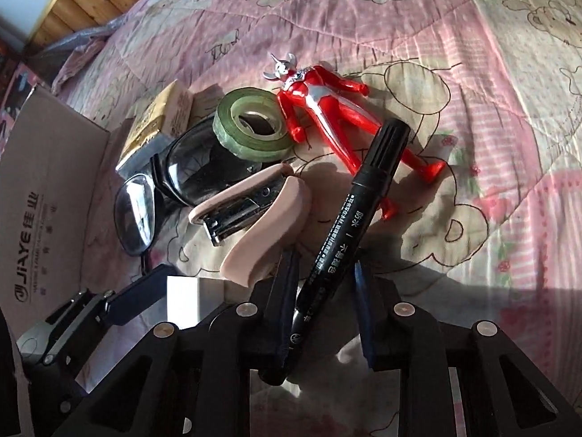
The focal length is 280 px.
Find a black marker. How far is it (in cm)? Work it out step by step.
Pixel: (373, 179)
Endpoints: (322, 246), (353, 260)
Span in pixels = sqrt((353 - 322)^2 + (260 - 246)^2) = 34 px
Actual span ≈ 1.4 cm
Depth = focal length * actual span / span in pixels = 280 * 1.4 / 34 = 11.5 cm
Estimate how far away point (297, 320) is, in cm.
10.8
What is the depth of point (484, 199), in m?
0.112
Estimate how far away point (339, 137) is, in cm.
13.2
